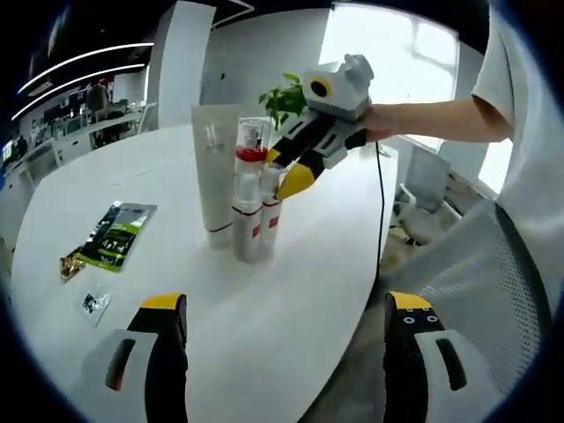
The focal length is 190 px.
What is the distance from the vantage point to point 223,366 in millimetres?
125

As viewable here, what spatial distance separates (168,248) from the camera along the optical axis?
230mm

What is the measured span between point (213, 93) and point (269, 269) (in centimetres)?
363.1

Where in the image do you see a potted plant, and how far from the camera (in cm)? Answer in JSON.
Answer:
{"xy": [285, 98], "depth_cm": 82.8}

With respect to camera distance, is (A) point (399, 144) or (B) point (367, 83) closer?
(B) point (367, 83)

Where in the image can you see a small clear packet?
(92, 302)

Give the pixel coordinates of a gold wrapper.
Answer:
[70,264]

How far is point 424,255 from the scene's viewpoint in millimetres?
195

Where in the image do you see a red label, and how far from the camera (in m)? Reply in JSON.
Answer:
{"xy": [256, 231], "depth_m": 0.219}

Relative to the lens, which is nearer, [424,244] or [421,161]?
[424,244]

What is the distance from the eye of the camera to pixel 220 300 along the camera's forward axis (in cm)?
18.7

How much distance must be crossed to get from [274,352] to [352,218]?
298 mm

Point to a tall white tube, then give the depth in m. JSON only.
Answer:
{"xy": [214, 167], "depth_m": 0.189}

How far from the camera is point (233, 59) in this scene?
2309mm

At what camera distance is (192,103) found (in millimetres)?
2315

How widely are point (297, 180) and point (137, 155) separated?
64.2cm

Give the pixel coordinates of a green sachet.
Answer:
[115, 236]

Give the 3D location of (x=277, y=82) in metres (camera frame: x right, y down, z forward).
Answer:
(-0.127, -1.873, 2.254)

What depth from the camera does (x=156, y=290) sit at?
17.3cm

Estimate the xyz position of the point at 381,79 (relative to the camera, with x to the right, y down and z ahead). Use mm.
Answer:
(1144, -1575, 1611)

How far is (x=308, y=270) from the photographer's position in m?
0.247

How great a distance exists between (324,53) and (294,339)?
9.151 ft
